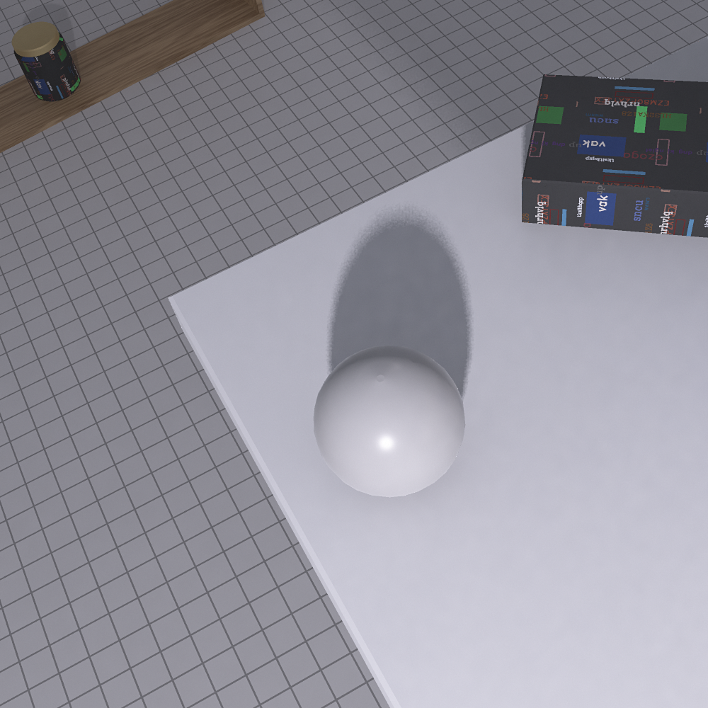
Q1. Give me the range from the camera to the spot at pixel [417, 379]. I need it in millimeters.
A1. 356mm

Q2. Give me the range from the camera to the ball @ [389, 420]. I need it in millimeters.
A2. 349mm

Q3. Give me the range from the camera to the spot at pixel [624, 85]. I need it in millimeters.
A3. 466mm

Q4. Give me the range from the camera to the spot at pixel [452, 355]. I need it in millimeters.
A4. 425mm

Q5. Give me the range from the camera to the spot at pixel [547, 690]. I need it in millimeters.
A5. 340mm

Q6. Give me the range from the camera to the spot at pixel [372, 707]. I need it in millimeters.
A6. 1101mm

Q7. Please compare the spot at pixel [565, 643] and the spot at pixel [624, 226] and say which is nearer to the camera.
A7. The spot at pixel [565, 643]

